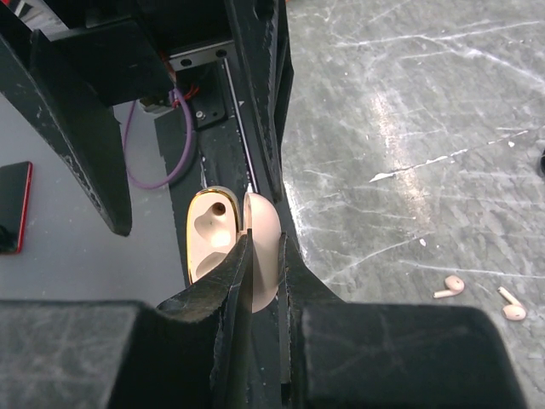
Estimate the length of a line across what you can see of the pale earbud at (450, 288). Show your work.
Physical size ≈ 2.5 cm
Edge pixels: (444, 297), (459, 278)
Apparent size = √((459 − 444)² + (297 − 278)²) = 24 px
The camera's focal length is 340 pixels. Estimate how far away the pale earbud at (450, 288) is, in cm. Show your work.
Depth = focal length × physical size ÷ apparent size = 340 × 2.5 ÷ 24 = 35.4 cm
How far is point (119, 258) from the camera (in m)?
0.472
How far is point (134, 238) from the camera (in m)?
0.472
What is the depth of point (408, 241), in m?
0.367
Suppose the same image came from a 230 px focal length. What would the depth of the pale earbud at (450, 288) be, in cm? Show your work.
Depth = focal length × physical size ÷ apparent size = 230 × 2.5 ÷ 24 = 24.0 cm
